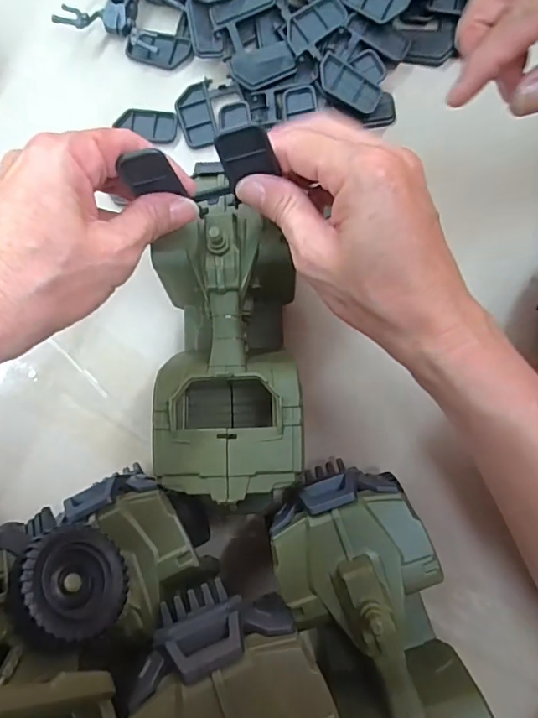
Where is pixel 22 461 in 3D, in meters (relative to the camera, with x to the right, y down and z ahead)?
(-0.165, 0.068, 0.329)

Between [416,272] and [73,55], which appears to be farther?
[73,55]

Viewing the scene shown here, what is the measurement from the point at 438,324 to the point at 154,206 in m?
0.138

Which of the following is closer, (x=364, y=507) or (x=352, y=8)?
(x=364, y=507)

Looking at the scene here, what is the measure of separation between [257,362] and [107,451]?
12.9cm

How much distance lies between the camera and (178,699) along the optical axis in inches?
7.38

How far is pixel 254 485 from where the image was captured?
0.822 ft

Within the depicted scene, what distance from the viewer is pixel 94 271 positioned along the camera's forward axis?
0.195 meters

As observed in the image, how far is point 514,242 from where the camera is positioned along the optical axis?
0.324m

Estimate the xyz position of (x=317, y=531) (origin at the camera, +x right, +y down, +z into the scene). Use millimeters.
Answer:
(24, 86, 248)

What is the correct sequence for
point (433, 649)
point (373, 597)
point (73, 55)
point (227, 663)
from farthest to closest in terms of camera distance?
point (73, 55) → point (433, 649) → point (373, 597) → point (227, 663)

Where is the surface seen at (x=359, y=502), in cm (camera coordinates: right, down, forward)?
(4.6, 7.2, 25.0)

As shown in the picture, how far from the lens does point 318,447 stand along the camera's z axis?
32.1cm

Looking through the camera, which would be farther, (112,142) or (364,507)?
(364,507)

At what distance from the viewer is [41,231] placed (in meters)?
0.182

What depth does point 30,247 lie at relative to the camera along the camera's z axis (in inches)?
7.03

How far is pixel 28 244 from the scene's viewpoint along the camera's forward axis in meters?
0.178

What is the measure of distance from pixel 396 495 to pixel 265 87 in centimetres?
27.6

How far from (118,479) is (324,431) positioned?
13.0 cm

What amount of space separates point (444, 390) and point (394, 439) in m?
0.110

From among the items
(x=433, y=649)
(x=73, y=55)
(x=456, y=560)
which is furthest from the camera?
(x=73, y=55)

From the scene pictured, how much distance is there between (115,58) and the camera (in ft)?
1.168

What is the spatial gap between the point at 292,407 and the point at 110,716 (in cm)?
14.8
